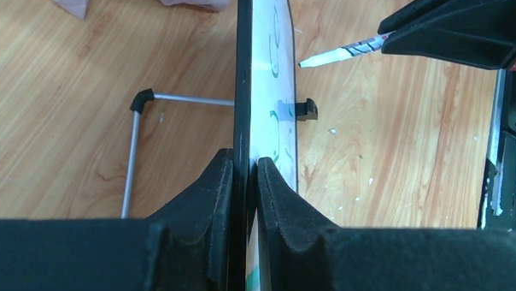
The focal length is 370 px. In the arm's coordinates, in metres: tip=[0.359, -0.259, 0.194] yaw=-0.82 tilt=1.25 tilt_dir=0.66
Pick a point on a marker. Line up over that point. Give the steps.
Marker: at (366, 46)
Going straight down, the gripper lands at: (244, 161)
Error right in the picture ≈ 0.104 m
Error up in the picture ≈ 0.107 m
Picture right, in the arm's axes = (cos(yaw), sin(yaw)) = (cos(-0.82), sin(-0.82)) = (0.682, -0.731)
Picture up, in the arm's axes = (-sin(yaw), cos(yaw)) = (0.731, 0.682)
Move = error right × picture right + error up × picture up = 0.104 × (0.682, -0.731) + 0.107 × (0.731, 0.682) = (0.149, -0.003) m
Goal = tip + move = (0.359, -0.259) + (0.149, -0.003) = (0.508, -0.262) m
Distance to move = √(0.149² + (-0.003)²) = 0.149 m
Already lined up (within 0.02 m)? 0.149 ≥ 0.02, so no
